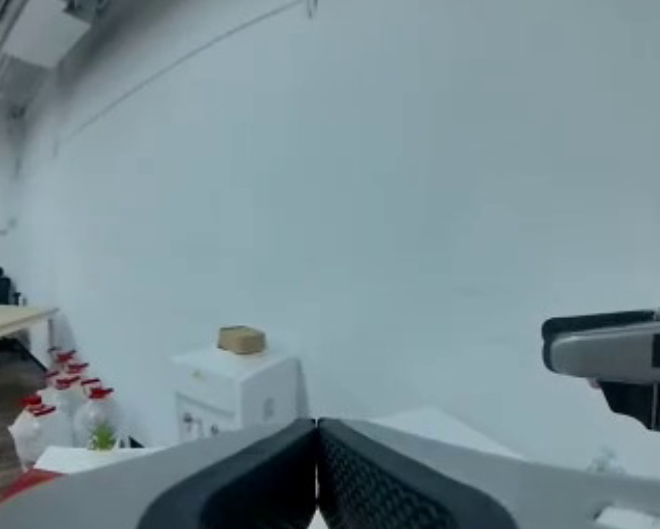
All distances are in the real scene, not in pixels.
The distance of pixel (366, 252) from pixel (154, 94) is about 1.483 m.
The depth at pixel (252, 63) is 1.129 m.
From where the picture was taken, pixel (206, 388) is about 0.814 m away.
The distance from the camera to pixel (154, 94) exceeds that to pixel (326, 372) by 0.463 m.
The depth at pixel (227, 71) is 1.192 m.
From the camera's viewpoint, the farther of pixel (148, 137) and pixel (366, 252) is pixel (148, 137).
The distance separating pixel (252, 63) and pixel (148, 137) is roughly 0.738 m.
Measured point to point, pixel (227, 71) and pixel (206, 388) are 1.254 m apart.
